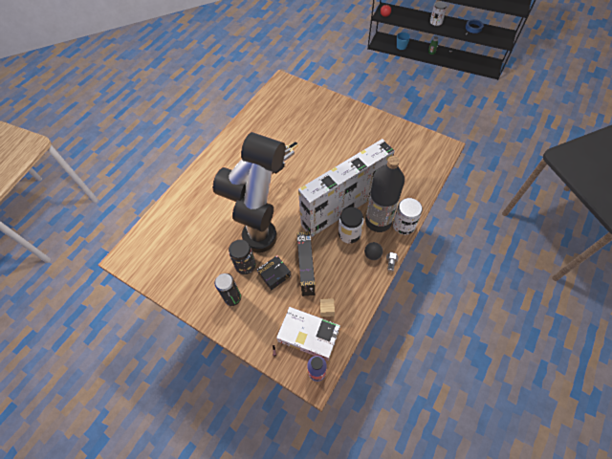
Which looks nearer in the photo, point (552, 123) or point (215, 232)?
point (215, 232)

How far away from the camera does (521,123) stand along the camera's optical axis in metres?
2.333

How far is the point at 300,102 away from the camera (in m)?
1.612

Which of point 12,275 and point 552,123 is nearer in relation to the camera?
point 12,275

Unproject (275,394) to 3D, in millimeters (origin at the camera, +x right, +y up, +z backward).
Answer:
(-123, -675, -1654)

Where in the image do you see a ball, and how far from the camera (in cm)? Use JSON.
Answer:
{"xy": [373, 251], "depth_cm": 122.1}

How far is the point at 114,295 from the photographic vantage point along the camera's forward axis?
188.9cm

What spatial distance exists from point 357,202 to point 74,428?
1.436 meters

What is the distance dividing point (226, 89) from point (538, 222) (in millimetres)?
1940

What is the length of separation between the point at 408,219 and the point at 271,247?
43.5 centimetres

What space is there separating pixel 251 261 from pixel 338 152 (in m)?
0.544

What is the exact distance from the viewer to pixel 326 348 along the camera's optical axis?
1094 mm

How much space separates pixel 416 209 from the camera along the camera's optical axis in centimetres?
122.2

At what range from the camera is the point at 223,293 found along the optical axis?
1105 millimetres

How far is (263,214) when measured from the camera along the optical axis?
44.52 inches

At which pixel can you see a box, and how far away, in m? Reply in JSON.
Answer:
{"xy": [308, 333], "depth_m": 1.116}

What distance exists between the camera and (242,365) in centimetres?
171.4

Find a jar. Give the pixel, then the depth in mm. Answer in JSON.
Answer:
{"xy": [350, 225], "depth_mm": 1199}

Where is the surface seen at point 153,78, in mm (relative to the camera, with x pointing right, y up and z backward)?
(-987, 974, -2613)

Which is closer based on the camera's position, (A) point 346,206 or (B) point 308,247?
(B) point 308,247
